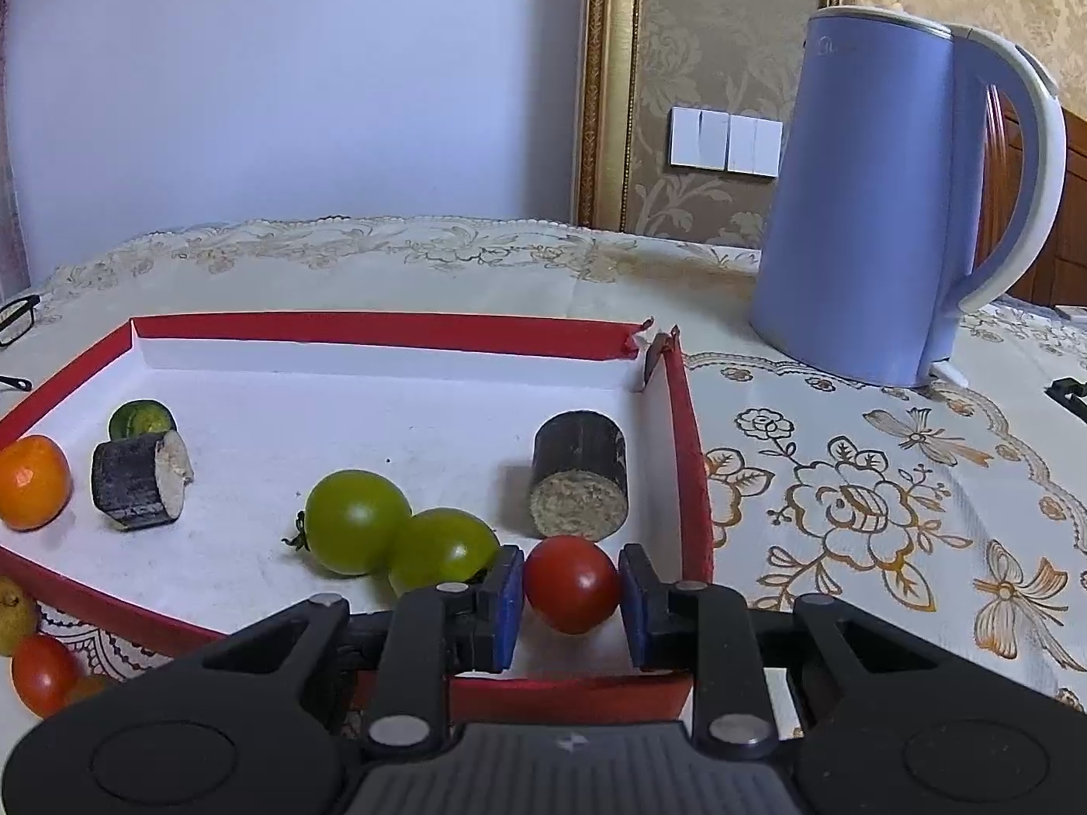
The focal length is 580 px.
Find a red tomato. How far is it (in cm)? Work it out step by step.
Position in the image: (570, 578)
Edge pixels: (537, 611), (605, 553)
Size in the image = √((605 − 537)² + (611 − 553)²) = 89 px
Actual size ≈ 2.0 cm
Distance = focal length × actual size ÷ size in the image = 580 × 2.0 ÷ 89 = 13.0 cm
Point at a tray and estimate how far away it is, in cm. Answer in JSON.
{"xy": [277, 399], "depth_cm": 26.5}
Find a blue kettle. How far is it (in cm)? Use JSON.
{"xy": [868, 277], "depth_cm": 29.6}
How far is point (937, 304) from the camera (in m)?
0.290
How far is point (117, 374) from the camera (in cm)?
26.8
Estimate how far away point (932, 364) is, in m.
0.309
